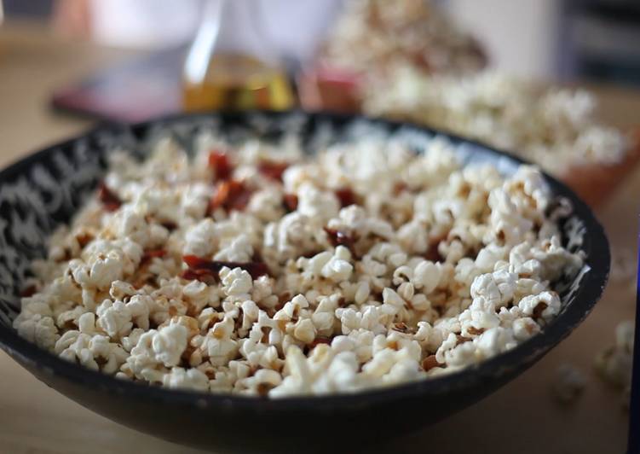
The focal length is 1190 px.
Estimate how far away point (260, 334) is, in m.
0.536
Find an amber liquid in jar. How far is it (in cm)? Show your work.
Pixel: (239, 86)
Edges: (183, 88), (290, 85)
Size in the image = √((290 − 183)² + (88 − 85)²) = 107 px
Real size ≈ 8.3 cm
Distance = focal length × real size ÷ size in the image = 1190 × 8.3 ÷ 107 = 92.3 cm
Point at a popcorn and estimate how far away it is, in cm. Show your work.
Pixel: (303, 270)
Edges: (22, 300), (580, 253)
Size in the image = √((580 − 22)² + (300 − 253)²) = 560 px
Real size ≈ 27.4 cm
Distance = focal length × real size ÷ size in the image = 1190 × 27.4 ÷ 560 = 58.2 cm
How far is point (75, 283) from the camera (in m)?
0.578
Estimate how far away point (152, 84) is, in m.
1.060
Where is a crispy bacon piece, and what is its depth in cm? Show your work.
Pixel: (217, 265)
Edges: (182, 273), (268, 268)
Size in the image = √((268 − 182)² + (273 − 268)²) = 86 px
Real size ≈ 4.2 cm
Distance = focal length × real size ÷ size in the image = 1190 × 4.2 ÷ 86 = 58.1 cm
